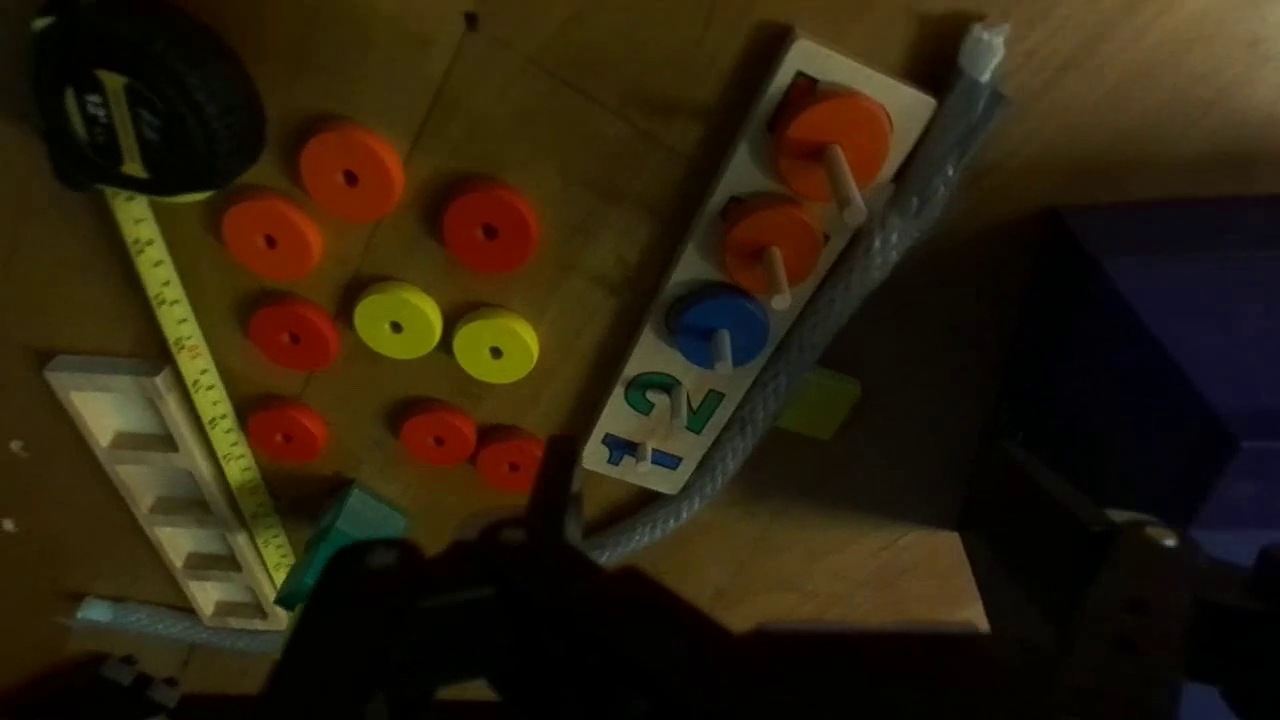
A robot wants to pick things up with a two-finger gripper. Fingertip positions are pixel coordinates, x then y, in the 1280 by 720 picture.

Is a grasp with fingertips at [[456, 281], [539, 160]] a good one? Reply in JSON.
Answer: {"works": true}

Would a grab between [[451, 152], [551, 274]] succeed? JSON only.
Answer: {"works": true}

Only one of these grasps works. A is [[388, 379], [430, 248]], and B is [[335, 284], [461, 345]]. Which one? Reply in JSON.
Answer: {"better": "A", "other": "blocked"}

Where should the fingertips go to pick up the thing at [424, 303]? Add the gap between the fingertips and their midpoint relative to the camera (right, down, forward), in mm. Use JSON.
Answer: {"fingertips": [[379, 358], [421, 267]], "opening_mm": 58, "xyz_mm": [-106, -21, 319]}

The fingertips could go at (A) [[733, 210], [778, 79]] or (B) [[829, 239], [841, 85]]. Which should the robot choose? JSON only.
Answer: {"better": "B", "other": "misses"}

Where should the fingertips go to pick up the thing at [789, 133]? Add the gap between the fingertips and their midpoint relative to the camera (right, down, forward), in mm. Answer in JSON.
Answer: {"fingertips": [[782, 226], [893, 93]], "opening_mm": 52, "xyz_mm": [59, -62, 229]}

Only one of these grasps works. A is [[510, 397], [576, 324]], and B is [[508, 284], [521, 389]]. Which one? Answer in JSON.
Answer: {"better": "B", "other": "slips"}

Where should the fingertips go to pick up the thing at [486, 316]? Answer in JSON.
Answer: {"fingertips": [[491, 392], [504, 280]]}

